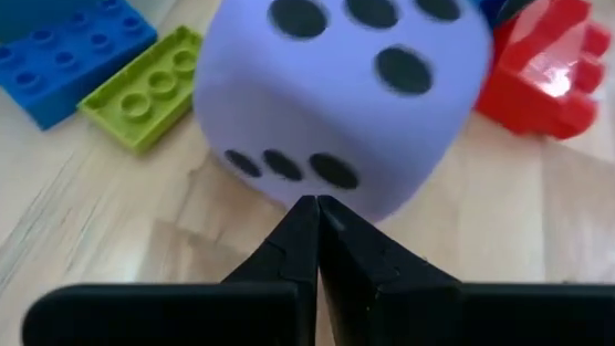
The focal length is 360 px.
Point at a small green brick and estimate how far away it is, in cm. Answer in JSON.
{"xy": [138, 103], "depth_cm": 16.0}
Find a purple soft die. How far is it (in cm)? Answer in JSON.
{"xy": [343, 64], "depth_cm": 9.4}
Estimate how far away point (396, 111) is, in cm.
9.3
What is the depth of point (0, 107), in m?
0.156
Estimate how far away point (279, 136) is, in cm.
11.0
